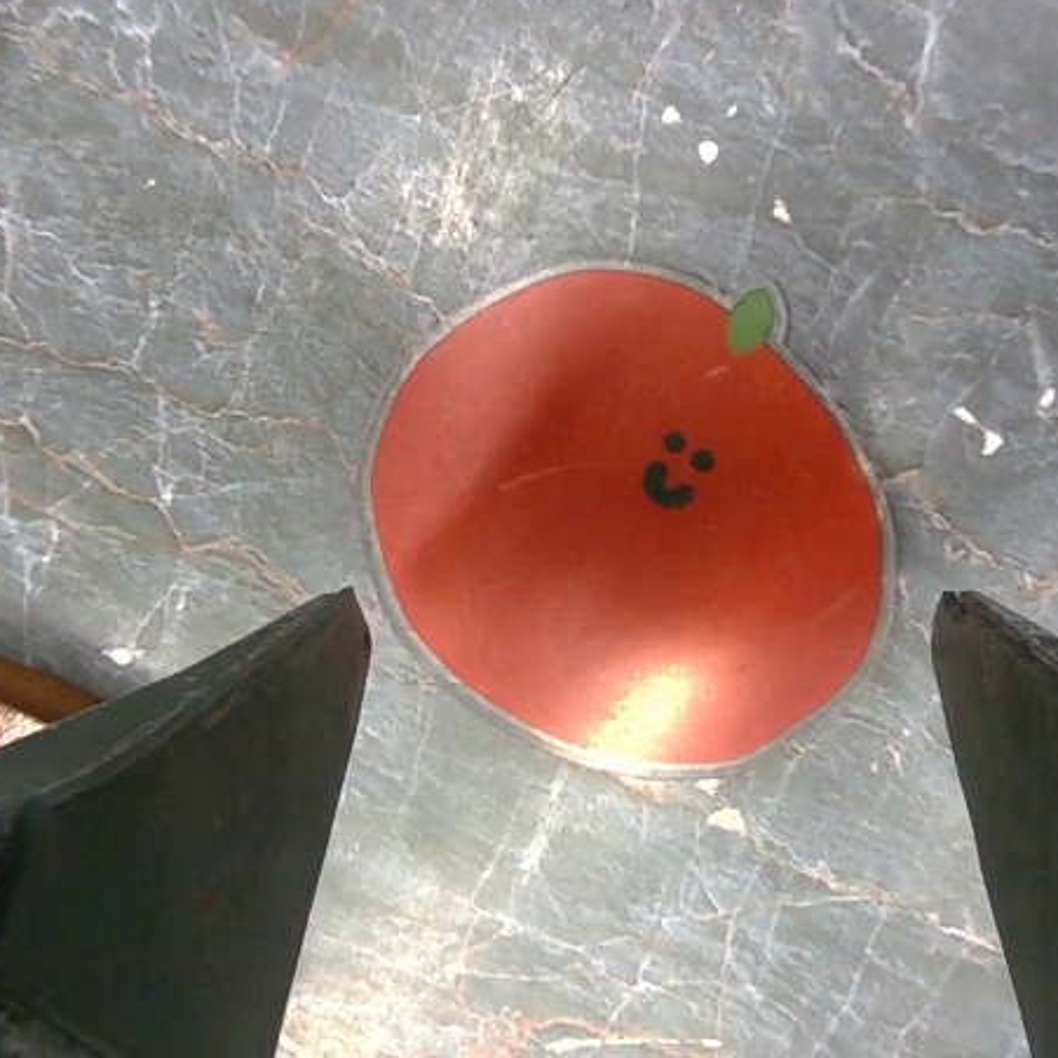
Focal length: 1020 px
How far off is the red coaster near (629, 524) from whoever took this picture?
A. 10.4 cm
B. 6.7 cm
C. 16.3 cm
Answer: C
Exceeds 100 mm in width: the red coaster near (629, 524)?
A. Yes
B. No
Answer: B
